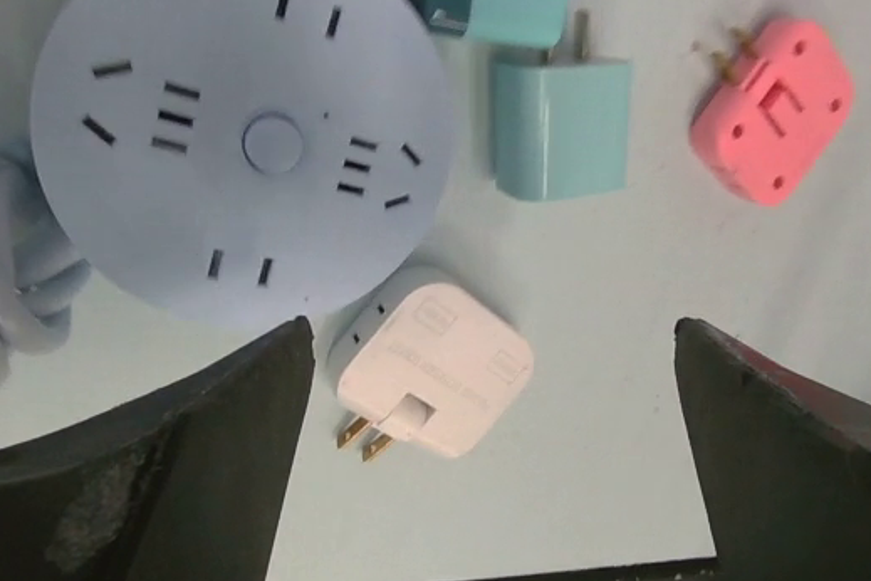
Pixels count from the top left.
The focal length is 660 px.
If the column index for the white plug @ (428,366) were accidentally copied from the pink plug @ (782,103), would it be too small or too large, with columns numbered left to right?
too large

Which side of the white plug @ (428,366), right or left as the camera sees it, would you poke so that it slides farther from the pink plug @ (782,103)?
right

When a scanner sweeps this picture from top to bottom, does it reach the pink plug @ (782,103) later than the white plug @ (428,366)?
no

